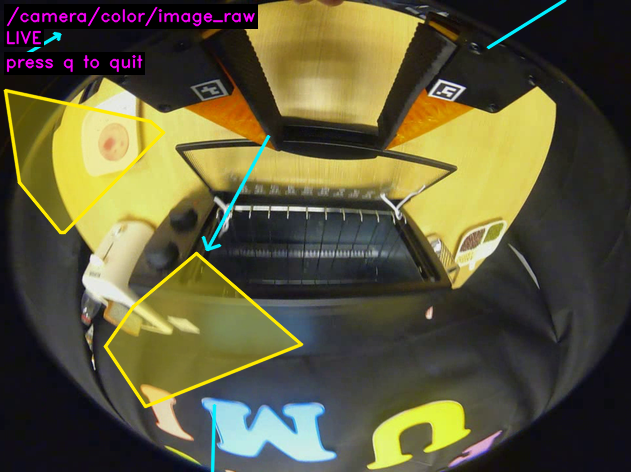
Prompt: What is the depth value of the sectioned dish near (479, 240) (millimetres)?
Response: Around 406 mm

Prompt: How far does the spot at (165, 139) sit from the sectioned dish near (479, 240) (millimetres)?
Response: Around 659 mm

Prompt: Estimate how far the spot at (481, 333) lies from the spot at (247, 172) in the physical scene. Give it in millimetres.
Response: Around 791 mm

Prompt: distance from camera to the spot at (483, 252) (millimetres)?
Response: Around 443 mm

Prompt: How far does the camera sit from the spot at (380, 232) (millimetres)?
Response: Around 324 mm

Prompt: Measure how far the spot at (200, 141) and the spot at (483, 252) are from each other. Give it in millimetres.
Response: Around 667 mm

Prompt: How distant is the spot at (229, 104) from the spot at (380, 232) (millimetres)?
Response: Around 291 mm

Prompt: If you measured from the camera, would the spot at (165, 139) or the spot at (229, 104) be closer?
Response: The spot at (229, 104)

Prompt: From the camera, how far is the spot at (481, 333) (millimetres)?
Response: Around 453 mm

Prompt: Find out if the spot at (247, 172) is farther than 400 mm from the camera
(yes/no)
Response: No

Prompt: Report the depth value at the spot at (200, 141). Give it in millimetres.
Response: Around 235 mm

